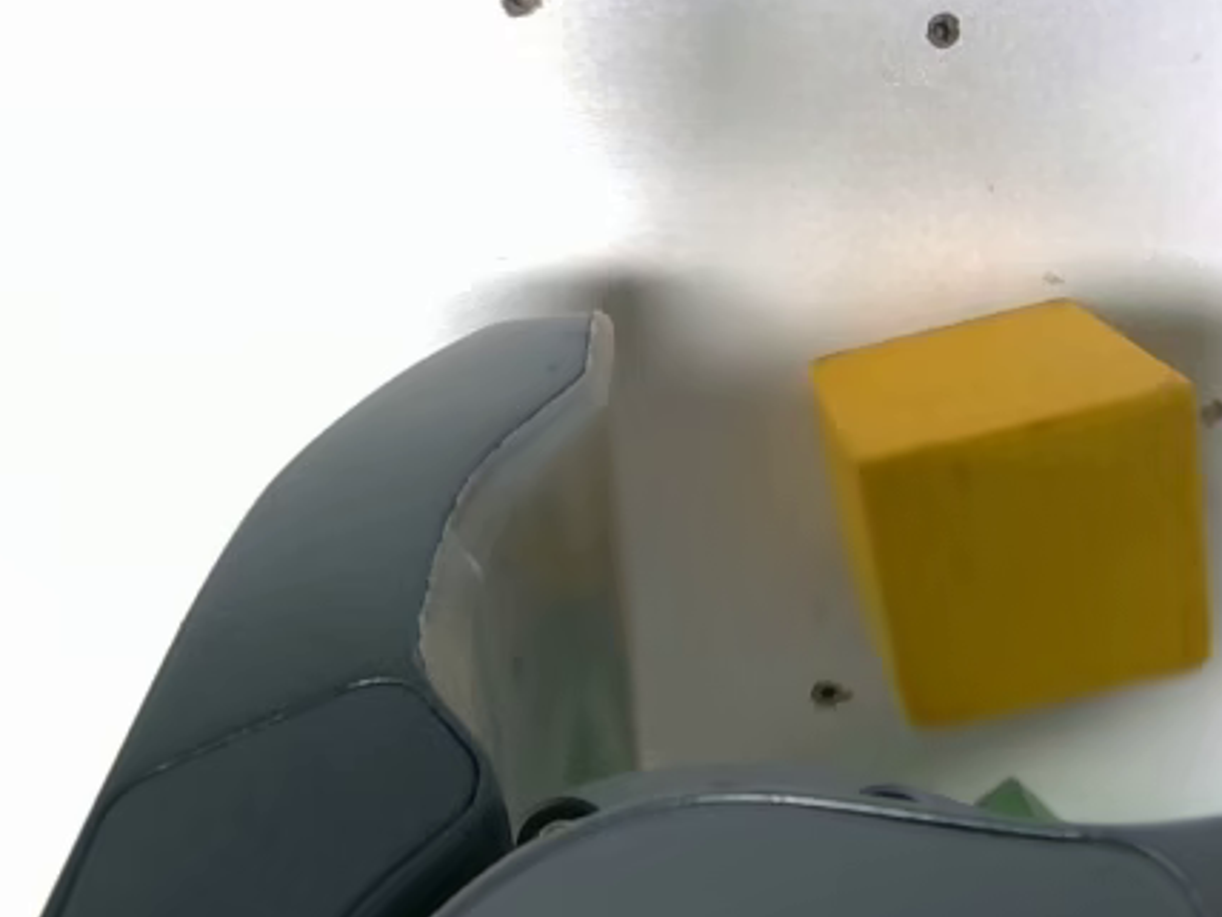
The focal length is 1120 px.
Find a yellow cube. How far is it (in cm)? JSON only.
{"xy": [1015, 509], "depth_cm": 13.2}
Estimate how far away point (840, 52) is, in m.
0.153
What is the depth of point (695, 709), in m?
0.191
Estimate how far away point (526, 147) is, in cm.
15.8
